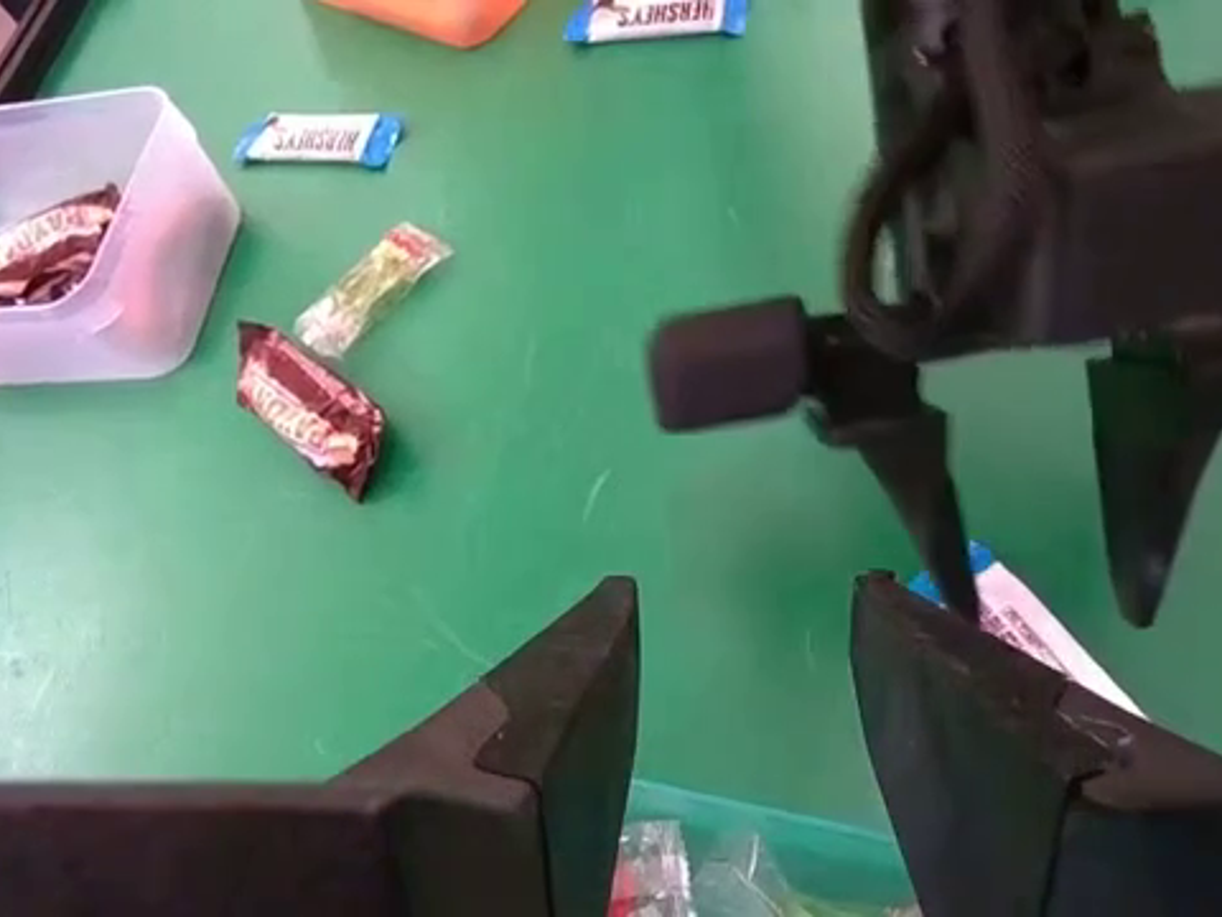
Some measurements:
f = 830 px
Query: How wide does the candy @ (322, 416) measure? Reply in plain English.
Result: About 33 millimeters across.
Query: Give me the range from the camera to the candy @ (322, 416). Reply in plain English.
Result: It's about 336 millimeters away.
